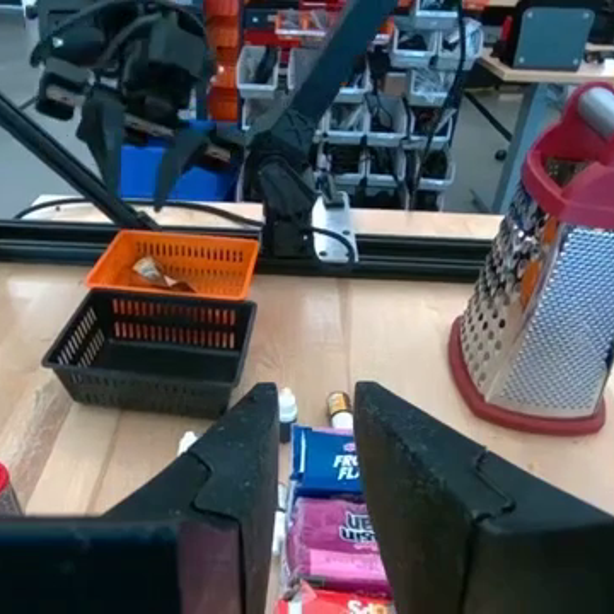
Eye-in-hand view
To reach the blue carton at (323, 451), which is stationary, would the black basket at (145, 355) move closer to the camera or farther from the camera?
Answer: closer
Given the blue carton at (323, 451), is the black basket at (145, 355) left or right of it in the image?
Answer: left
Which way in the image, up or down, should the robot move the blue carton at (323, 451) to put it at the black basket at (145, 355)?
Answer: up
